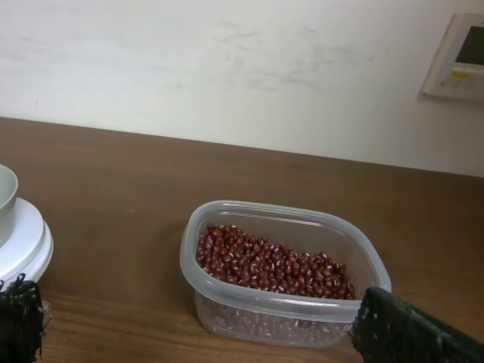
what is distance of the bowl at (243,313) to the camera Maybe 0.25 m.
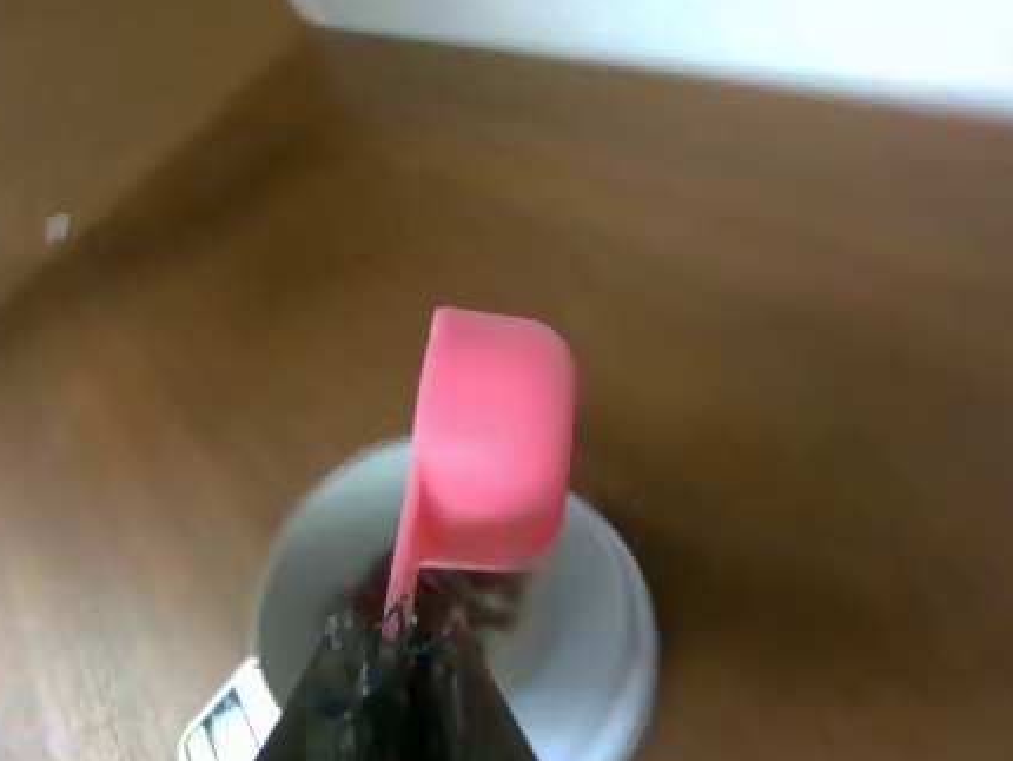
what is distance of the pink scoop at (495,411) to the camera Maybe 0.11 m.
